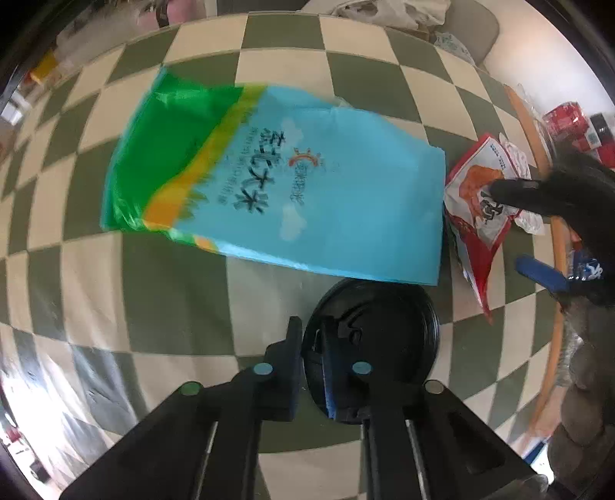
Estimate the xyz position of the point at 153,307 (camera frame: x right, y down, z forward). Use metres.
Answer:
(-0.097, 0.028, 0.122)

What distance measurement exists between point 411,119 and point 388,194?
10.6 cm

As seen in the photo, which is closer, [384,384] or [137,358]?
[384,384]

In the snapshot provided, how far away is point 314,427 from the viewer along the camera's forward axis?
131 mm

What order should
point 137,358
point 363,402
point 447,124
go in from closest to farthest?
point 363,402
point 137,358
point 447,124

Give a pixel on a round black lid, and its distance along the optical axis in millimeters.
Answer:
(384, 327), 138 millimeters

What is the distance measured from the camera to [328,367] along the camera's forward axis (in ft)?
0.270

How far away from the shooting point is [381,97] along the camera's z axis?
15.9 centimetres

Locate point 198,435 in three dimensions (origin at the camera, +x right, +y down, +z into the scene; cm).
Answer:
(-3.2, 5.0, 4.9)

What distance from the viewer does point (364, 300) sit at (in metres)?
0.136

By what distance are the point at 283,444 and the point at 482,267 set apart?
0.180 meters

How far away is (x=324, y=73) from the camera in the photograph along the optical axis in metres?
0.153

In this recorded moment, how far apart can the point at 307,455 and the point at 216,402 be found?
0.120 meters

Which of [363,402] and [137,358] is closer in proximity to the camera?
[363,402]

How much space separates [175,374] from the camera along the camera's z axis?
0.395 ft

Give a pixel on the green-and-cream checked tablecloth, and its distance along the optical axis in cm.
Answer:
[161, 292], 12.3 cm

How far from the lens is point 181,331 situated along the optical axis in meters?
0.124

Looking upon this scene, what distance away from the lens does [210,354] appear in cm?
12.6

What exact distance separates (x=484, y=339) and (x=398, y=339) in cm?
10.3
